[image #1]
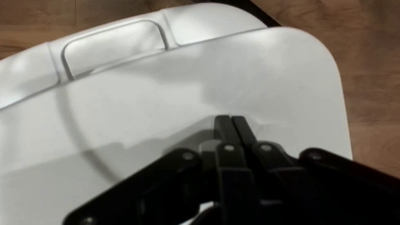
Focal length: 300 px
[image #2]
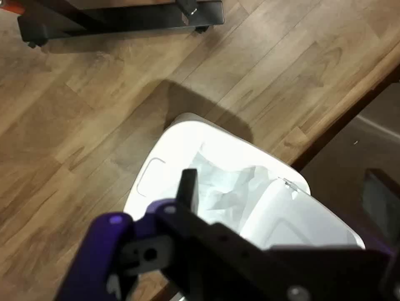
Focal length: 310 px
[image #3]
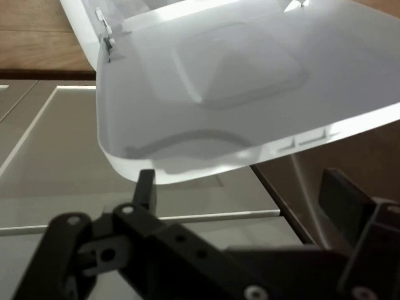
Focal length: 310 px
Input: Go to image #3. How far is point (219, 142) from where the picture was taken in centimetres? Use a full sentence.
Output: Point (219, 142) is at a depth of 20.9cm.
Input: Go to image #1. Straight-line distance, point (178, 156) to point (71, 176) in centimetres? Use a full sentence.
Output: The 3D distance between point (178, 156) and point (71, 176) comes to 7.3cm.
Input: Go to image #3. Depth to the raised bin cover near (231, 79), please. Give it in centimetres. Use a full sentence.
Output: The camera sees the raised bin cover near (231, 79) at a depth of 28.6cm.
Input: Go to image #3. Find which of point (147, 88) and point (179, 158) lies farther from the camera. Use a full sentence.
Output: Of the pair point (147, 88) and point (179, 158), the one farther out is point (147, 88).
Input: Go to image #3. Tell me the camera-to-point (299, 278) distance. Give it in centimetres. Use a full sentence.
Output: The camera is separated from point (299, 278) by 8.5cm.
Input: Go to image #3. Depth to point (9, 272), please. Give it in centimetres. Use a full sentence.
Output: Looking through the camera, point (9, 272) is about 27.5cm away.
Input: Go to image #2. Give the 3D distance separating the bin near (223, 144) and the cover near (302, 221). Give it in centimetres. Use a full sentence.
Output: Between the bin near (223, 144) and the cover near (302, 221), the distance is 23.0cm.
